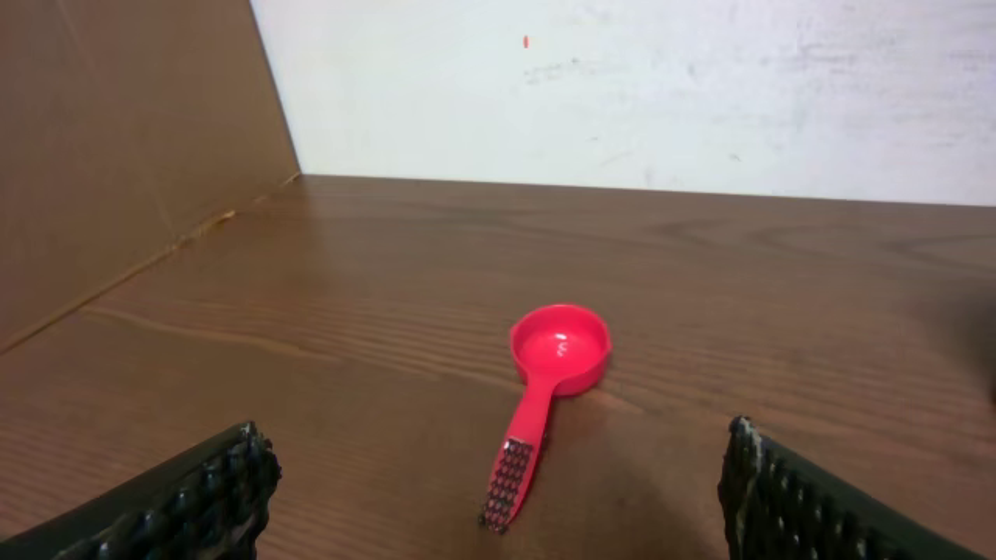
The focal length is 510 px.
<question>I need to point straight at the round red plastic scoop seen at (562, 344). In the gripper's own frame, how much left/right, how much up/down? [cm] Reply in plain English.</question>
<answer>To center the round red plastic scoop seen at (562, 344) on the tool axis, the gripper moves 4.2 cm to the right and 12.4 cm down.</answer>
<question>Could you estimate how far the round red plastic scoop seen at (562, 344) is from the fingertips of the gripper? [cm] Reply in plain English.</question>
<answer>Distance from the fingertips to the round red plastic scoop seen at (562, 344): 26.2 cm.</answer>
